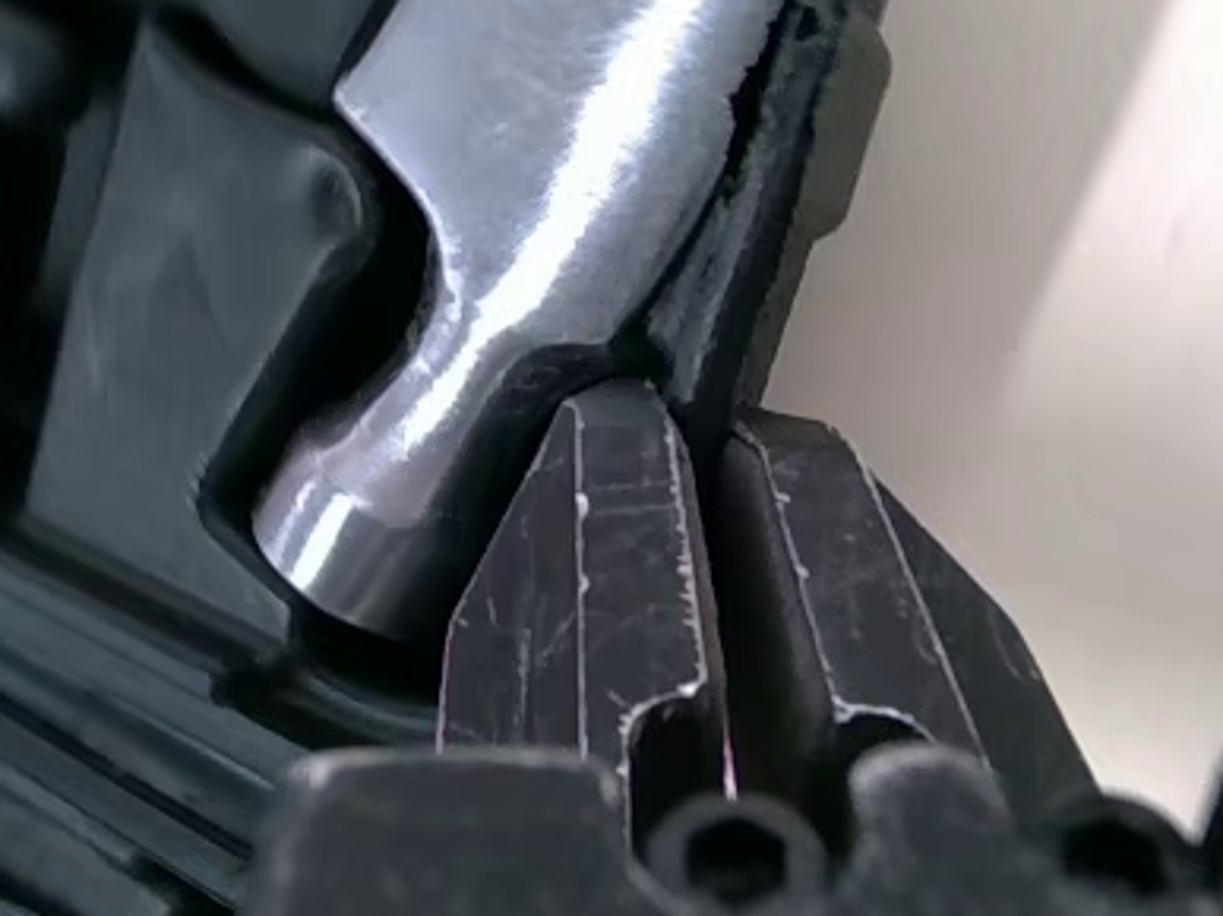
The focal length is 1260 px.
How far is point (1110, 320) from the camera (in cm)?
12.0
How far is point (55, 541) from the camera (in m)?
0.12
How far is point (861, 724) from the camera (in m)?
0.06
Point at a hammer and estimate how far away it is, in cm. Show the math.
Location: (545, 83)
Opposite edges: (380, 31), (699, 210)
Size in pixels = sqrt((699 - 380)**2 + (210 - 31)**2) = 366 px
Real size ~ 3.0 cm
Distance from the camera = focal length * real size / size in pixels = 1260 * 3.0 / 366 = 10.3 cm
